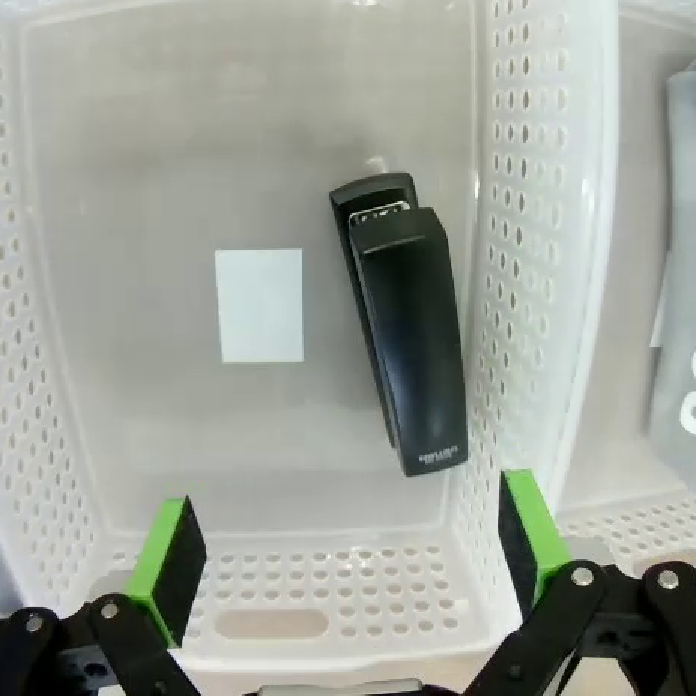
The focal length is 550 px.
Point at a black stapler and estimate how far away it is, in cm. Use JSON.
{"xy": [403, 343], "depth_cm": 18.1}
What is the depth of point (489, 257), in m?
0.210
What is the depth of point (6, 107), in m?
0.176
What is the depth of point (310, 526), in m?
0.276
